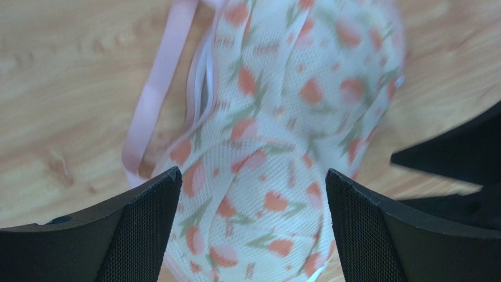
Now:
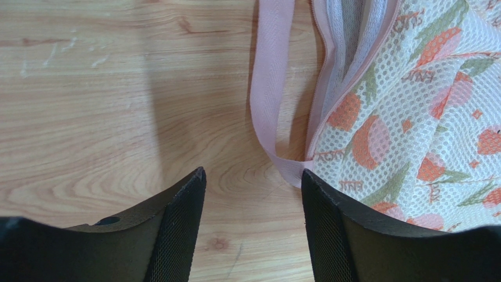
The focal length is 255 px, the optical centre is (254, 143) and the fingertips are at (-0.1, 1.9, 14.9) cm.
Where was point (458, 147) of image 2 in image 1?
[247, 198]
